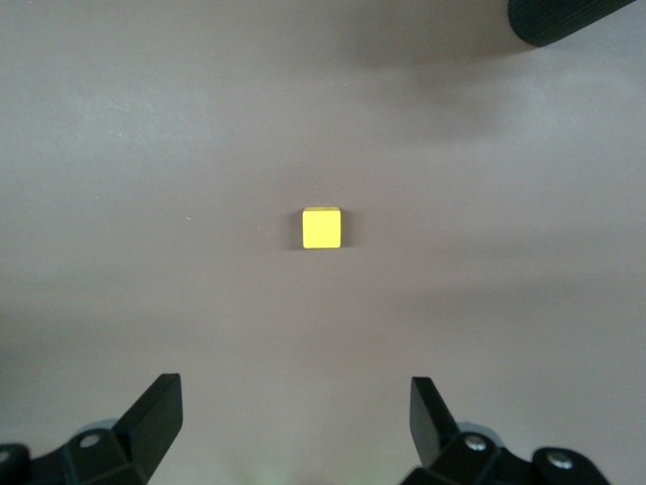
Before approaching the block located at 323,227, how far must I move horizontally and vertically to be lined up? Round it. Don't use digits. one centimetre to the right, four centimetres up
how far do the fingers have to go forward to get to the block located at 323,227
Round it. Don't use digits. thirty-six centimetres
